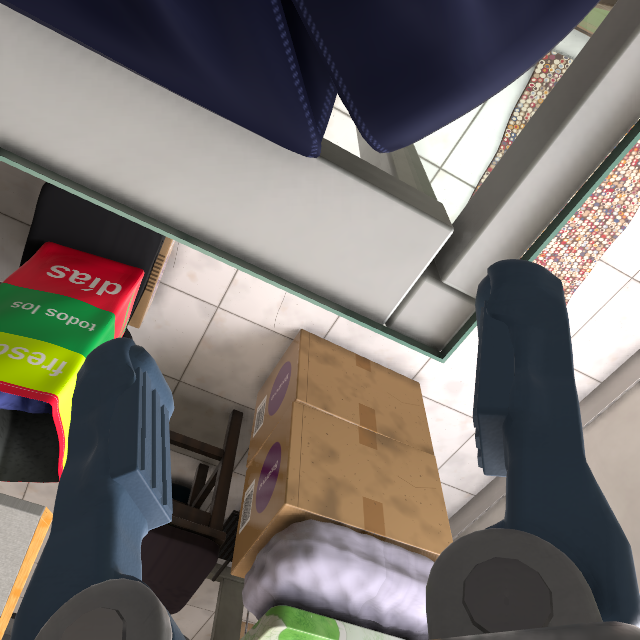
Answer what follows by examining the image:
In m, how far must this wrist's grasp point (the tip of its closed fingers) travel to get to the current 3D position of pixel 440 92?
0.11

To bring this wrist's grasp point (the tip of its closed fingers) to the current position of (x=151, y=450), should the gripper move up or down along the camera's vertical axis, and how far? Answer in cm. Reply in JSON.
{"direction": "down", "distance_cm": 2.0}

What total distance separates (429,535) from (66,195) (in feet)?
3.30

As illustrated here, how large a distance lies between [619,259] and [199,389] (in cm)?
120.3

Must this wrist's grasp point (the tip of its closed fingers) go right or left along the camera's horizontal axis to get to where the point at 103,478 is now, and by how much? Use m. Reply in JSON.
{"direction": "left", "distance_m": 0.035}

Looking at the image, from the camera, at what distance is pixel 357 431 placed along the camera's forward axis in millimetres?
1293

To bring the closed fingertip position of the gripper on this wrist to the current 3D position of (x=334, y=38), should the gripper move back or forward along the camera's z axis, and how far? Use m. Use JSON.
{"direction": "forward", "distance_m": 0.052}

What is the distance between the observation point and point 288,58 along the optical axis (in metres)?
0.18

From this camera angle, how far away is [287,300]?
144.8cm

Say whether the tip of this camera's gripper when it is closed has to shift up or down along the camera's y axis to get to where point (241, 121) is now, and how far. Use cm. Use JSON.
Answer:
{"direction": "up", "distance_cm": 7.6}

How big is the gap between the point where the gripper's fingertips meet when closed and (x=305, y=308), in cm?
134.0

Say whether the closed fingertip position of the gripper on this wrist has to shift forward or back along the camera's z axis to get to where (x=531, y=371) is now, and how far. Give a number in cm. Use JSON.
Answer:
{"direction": "back", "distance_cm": 3.5}

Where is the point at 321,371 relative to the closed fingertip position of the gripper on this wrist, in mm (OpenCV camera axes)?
(5, 128, 1273)

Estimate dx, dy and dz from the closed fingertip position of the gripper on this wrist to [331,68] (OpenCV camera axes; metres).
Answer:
(0.005, -0.088, 0.058)

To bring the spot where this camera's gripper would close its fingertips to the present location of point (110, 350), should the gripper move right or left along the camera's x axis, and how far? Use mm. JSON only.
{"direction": "left", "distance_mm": 43}

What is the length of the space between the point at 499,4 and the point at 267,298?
51.00 inches

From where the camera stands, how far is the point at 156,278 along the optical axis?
1275mm

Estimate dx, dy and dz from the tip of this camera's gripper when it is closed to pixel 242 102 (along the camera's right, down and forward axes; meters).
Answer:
(-0.026, -0.080, 0.066)

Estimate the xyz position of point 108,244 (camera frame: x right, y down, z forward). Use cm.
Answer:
(-42.9, -15.3, 110.1)

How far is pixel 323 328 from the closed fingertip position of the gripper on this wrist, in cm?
137.6
